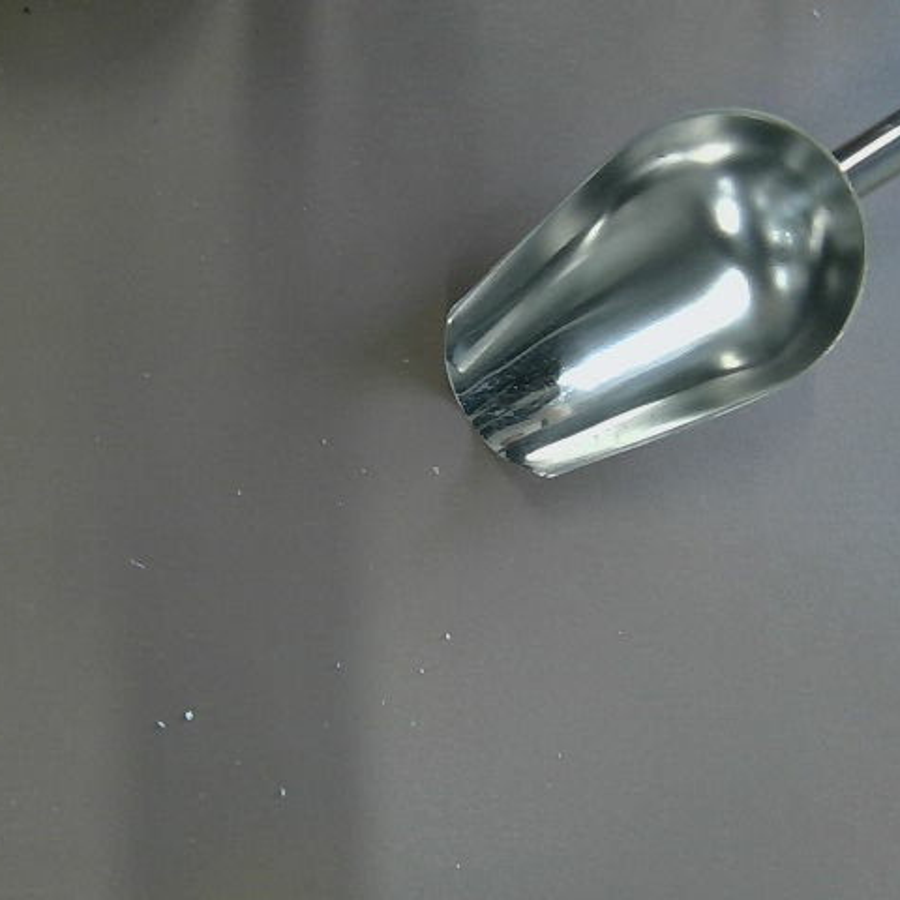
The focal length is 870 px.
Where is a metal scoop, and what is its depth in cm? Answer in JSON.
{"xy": [659, 280], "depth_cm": 30.1}
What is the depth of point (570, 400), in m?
0.308
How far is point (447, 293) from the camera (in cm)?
32.6
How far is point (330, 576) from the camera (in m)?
0.326
